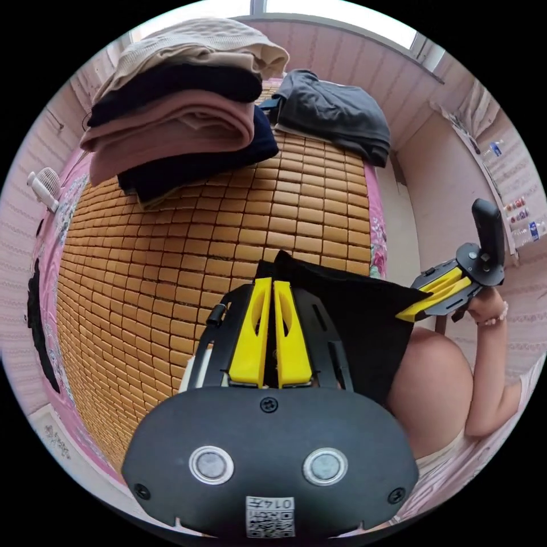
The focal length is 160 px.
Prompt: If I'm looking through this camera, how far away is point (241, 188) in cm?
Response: The estimated depth of point (241, 188) from the camera is 24.8 centimeters.

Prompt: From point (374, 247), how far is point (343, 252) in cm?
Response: As the crow flies, point (374, 247) to point (343, 252) is 6.6 centimeters.

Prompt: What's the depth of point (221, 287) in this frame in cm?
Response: In camera coordinates, point (221, 287) has a depth of 22.9 centimeters.

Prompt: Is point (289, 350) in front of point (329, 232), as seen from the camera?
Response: yep

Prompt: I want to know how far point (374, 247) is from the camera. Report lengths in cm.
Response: From the viewpoint of this photo, point (374, 247) is 24.4 centimeters away.

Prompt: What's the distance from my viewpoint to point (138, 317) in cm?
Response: The z-distance from the camera to point (138, 317) is 22.3 centimeters.

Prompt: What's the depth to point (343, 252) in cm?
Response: The range from the camera to point (343, 252) is 23.8 centimeters.

